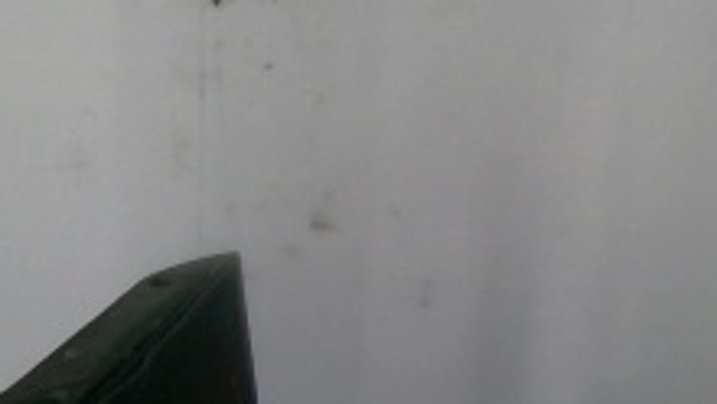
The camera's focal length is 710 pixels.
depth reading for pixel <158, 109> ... 10 inches
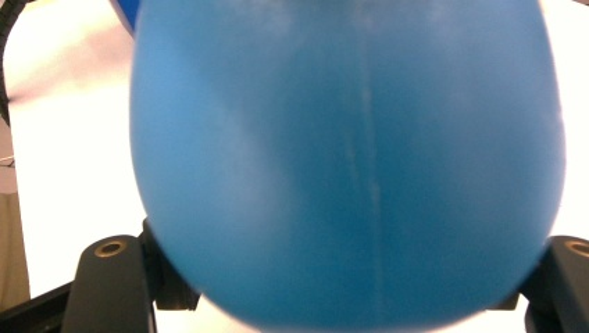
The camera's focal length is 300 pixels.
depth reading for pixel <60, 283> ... 7 inches
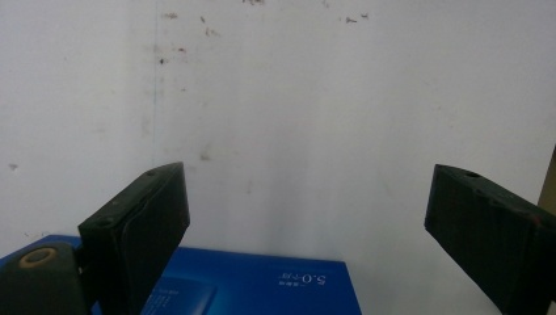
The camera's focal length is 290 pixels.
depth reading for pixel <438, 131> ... 8 inches
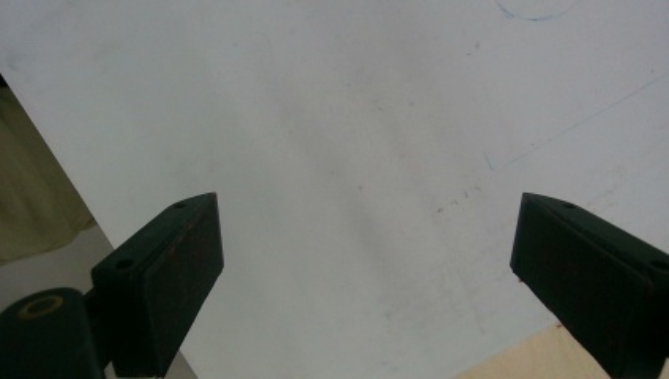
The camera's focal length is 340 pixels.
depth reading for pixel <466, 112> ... 9 inches
